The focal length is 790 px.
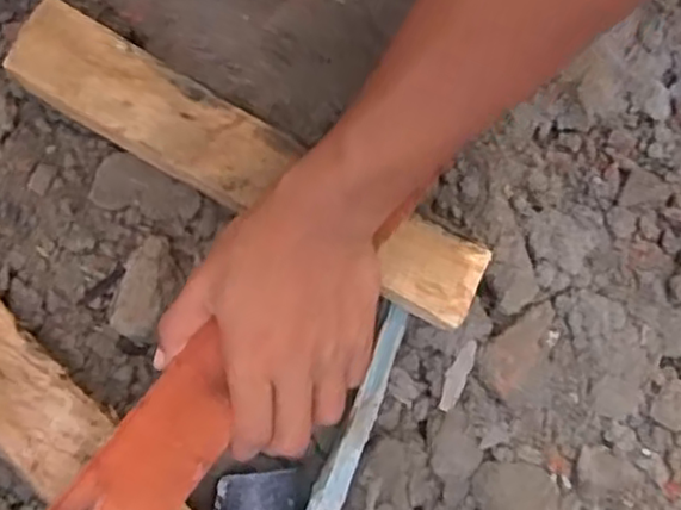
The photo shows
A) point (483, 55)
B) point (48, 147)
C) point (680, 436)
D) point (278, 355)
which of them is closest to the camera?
point (483, 55)

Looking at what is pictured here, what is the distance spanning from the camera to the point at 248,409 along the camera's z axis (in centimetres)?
41.5

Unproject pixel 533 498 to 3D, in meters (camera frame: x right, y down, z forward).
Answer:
(0.126, 0.159, 0.556)

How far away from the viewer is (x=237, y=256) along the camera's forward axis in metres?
0.41

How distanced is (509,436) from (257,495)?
0.580 feet

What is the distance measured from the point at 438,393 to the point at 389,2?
27.4 cm

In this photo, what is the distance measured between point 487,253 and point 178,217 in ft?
0.68

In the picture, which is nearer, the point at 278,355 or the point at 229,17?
the point at 278,355

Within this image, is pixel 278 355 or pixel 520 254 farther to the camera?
pixel 520 254

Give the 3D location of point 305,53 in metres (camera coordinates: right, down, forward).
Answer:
(-0.024, -0.140, 0.532)

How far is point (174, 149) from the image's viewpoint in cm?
47.8

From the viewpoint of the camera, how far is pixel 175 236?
539 millimetres

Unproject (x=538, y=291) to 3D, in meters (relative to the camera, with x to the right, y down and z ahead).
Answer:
(0.131, 0.022, 0.550)

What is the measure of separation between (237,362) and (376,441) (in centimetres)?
16.3

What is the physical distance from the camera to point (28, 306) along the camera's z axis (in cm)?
51.2

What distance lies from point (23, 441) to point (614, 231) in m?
0.41

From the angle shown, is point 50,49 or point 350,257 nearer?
point 350,257

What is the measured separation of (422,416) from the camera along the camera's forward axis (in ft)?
1.81

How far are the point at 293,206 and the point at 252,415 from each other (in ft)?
0.36

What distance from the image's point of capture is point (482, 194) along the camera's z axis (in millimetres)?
551

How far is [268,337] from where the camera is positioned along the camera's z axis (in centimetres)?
40.5

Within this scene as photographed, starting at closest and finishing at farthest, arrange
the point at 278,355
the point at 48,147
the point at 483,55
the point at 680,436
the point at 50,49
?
the point at 483,55, the point at 278,355, the point at 50,49, the point at 48,147, the point at 680,436

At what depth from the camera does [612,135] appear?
0.59 meters
